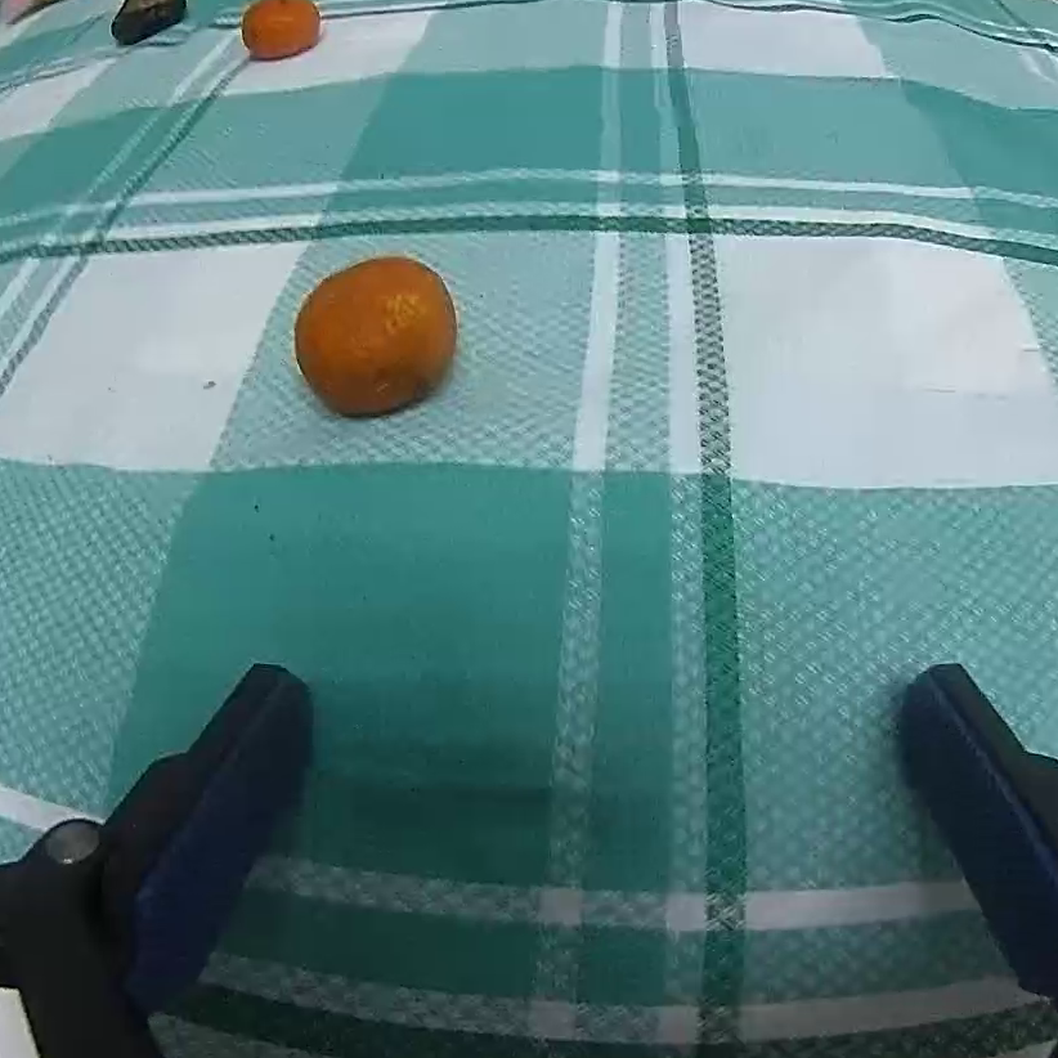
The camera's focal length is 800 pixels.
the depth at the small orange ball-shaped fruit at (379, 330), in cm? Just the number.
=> 13.8
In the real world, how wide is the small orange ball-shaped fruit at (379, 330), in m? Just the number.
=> 0.031
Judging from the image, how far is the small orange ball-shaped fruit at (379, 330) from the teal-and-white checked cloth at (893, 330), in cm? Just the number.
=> 10.8
